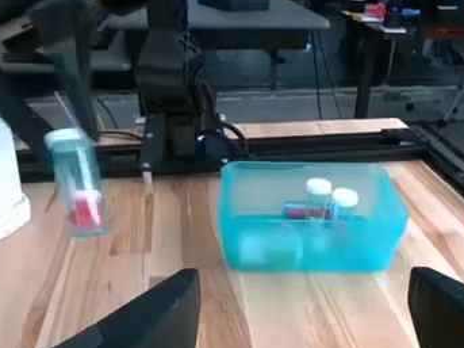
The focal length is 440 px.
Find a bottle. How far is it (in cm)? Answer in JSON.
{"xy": [68, 142], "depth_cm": 24.2}
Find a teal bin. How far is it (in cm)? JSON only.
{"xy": [273, 244], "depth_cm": 41.6}
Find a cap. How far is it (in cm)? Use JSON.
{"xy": [345, 197], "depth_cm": 44.2}
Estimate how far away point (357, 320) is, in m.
0.382
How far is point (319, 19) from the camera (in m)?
0.976
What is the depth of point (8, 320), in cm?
36.7
